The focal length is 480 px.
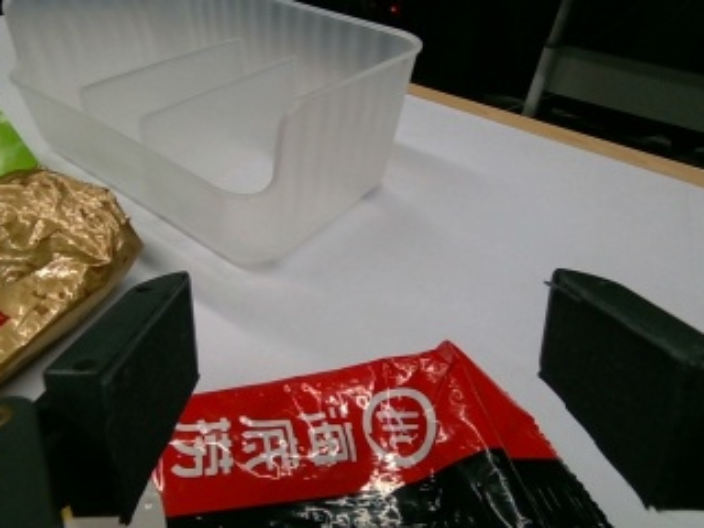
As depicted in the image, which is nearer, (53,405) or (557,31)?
(53,405)

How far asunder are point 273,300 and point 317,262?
0.036 metres

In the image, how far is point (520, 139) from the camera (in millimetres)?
388

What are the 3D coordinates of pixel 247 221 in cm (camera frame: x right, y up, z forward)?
(-4.9, 2.0, 22.2)

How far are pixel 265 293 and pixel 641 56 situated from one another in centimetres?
169.6

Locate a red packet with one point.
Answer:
(359,438)

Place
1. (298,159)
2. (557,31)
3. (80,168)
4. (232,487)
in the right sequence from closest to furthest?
(232,487), (298,159), (80,168), (557,31)

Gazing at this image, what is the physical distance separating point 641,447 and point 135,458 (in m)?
0.074

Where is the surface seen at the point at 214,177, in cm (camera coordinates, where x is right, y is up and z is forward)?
(-9.1, 5.7, 31.0)

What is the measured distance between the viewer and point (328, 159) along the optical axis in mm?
237

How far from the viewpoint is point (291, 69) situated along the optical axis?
319 millimetres

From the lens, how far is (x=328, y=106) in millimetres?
212

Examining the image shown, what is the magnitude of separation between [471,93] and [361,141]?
1761mm

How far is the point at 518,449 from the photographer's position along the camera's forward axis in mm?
155

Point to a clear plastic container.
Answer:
(216, 122)

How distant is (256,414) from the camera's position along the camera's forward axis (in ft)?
0.505

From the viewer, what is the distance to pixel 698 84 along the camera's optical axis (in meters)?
1.412

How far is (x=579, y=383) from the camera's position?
0.284ft
